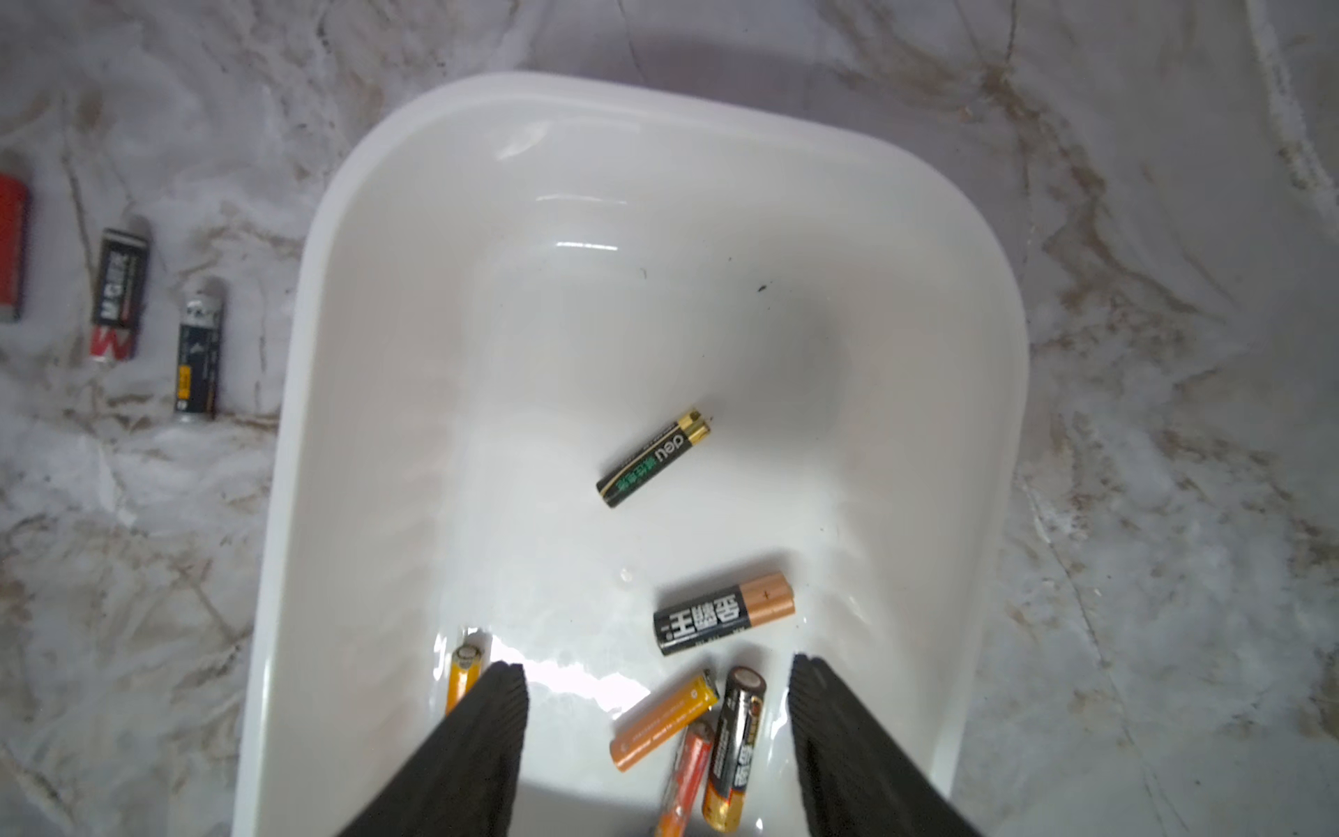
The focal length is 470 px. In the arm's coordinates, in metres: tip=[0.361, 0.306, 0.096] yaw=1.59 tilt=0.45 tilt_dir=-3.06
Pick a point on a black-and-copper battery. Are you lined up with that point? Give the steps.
Black-and-copper battery: at (724, 613)
Going straight down, the gripper lands at: (668, 562)
Offset right in the image ≈ 0.020 m
Offset up in the image ≈ -0.014 m
Image right, in the arm's axes = (cos(yaw), sin(yaw)) = (cos(1.59), sin(1.59)) = (-0.019, 1.000)
Image up, in the arm's axes = (-sin(yaw), cos(yaw)) = (-1.000, -0.019)
Move = offset right * image right + offset up * image up = 0.020 * (-0.019, 1.000) + (-0.014) * (-1.000, -0.019) = (0.014, 0.020) m
New position = tip + move = (0.361, 0.306) + (0.014, 0.020) = (0.375, 0.326) m
Length of the move = sqrt(0.014^2 + 0.020^2) = 0.024 m
Lined up (within 0.02 m)? 0.024 >= 0.02, so no
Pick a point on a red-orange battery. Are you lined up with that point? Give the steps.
Red-orange battery: at (684, 780)
Going straight down, the gripper lands at: (668, 562)
Offset right in the image ≈ 0.007 m
Offset up in the image ≈ -0.072 m
Image right, in the arm's axes = (cos(yaw), sin(yaw)) = (cos(1.59), sin(1.59)) = (-0.019, 1.000)
Image up, in the arm's axes = (-sin(yaw), cos(yaw)) = (-1.000, -0.019)
Move = offset right * image right + offset up * image up = 0.007 * (-0.019, 1.000) + (-0.072) * (-1.000, -0.019) = (0.072, 0.008) m
New position = tip + move = (0.361, 0.306) + (0.072, 0.008) = (0.433, 0.314) m
Length of the move = sqrt(0.072^2 + 0.008^2) = 0.072 m
Lined up (within 0.02 m)? 0.072 >= 0.02, so no
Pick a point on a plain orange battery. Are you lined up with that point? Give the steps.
Plain orange battery: at (663, 720)
Going straight down, the gripper lands at: (668, 562)
Offset right in the image ≈ -0.001 m
Offset up in the image ≈ -0.052 m
Image right, in the arm's axes = (cos(yaw), sin(yaw)) = (cos(1.59), sin(1.59)) = (-0.019, 1.000)
Image up, in the arm's axes = (-sin(yaw), cos(yaw)) = (-1.000, -0.019)
Move = offset right * image right + offset up * image up = -0.001 * (-0.019, 1.000) + (-0.052) * (-1.000, -0.019) = (0.052, 0.000) m
New position = tip + move = (0.361, 0.306) + (0.052, 0.000) = (0.413, 0.306) m
Length of the move = sqrt(0.052^2 + 0.000^2) = 0.052 m
Lined up (within 0.02 m)? 0.052 >= 0.02, so no
